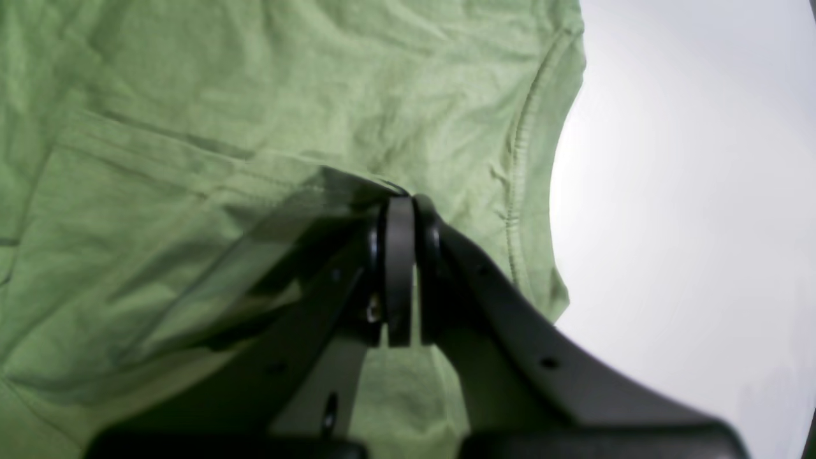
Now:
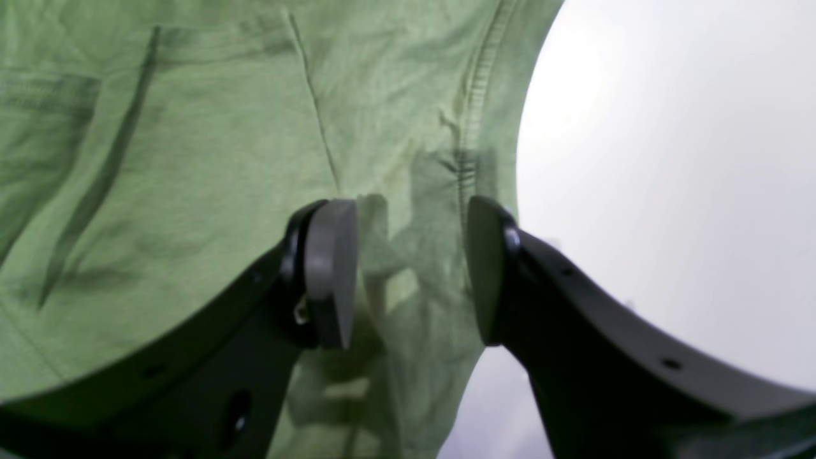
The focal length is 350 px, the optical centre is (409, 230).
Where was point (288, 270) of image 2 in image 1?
on the gripper
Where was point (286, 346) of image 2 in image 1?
on the gripper
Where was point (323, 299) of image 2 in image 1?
on the gripper
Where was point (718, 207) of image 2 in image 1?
out of view
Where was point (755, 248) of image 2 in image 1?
out of view
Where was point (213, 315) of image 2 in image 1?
on the gripper
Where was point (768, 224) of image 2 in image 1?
out of view
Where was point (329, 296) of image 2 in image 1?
on the gripper
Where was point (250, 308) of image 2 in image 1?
on the gripper
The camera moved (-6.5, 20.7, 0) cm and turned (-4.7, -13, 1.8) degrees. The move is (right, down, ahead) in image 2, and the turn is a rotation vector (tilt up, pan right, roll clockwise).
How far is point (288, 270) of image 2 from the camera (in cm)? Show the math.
Same point in image 1: it moves with the camera, so can't triangulate
Depth ≈ 8.1 cm
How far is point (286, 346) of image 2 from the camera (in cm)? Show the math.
Same point in image 1: it moves with the camera, so can't triangulate
Depth ≈ 8.4 cm
